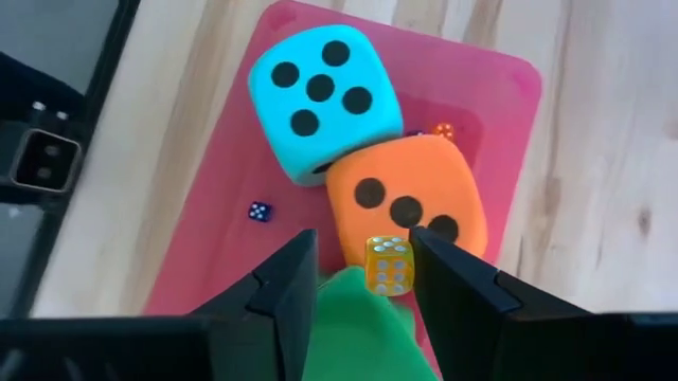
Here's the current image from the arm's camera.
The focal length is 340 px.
[INFO] range delta the orange die at pixel column 408, row 206 minus pixel column 477, row 358 (cm): 12.0
[INFO] the tiny yellow die at pixel column 390, row 264 distance from lens (cm): 9.6
[INFO] the tiny blue die at pixel column 256, row 212 distance from viewpoint (cm): 26.9
[INFO] measured depth of the teal die at pixel column 318, row 101 (cm): 20.0
